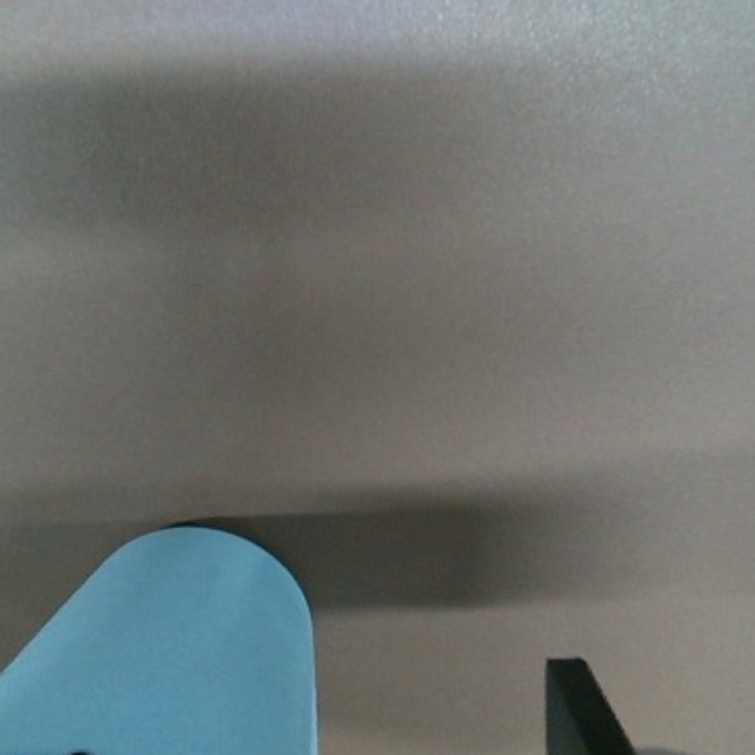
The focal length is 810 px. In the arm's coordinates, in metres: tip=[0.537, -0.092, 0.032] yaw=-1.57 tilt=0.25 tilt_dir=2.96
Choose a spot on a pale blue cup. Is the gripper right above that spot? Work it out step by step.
Pale blue cup: at (180, 683)
Where the gripper would land: (329, 676)
Offset right in the picture ≈ -0.024 m
Offset up in the picture ≈ 0.016 m
Picture right, in the arm's axes = (cos(yaw), sin(yaw)) = (cos(-1.57), sin(-1.57)) = (0.001, -1.000)
Picture up, in the arm's axes = (-sin(yaw), cos(yaw)) = (1.000, 0.001)
Move = offset right × picture right + offset up × picture up = -0.024 × (0.001, -1.000) + 0.016 × (1.000, 0.001) = (0.016, 0.024) m
New position = tip + move = (0.537, -0.092) + (0.016, 0.024) = (0.553, -0.068) m
Length of the move = √(0.016² + 0.024²) = 0.029 m
Lined up (within 0.02 m)? 0.029 ≥ 0.02, so no
